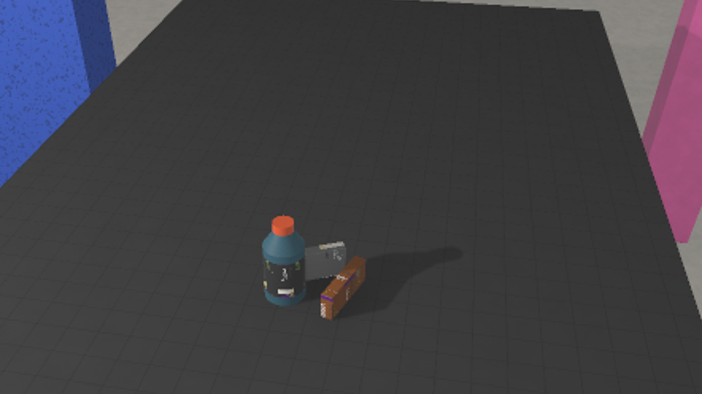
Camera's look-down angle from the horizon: 33°
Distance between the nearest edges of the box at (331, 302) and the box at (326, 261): 14 millimeters
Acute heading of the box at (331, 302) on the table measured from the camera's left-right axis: 62°
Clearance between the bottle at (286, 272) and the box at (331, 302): 41 millimeters
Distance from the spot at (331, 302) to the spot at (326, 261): 95 millimeters
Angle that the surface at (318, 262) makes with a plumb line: 0°
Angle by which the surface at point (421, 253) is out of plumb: 90°
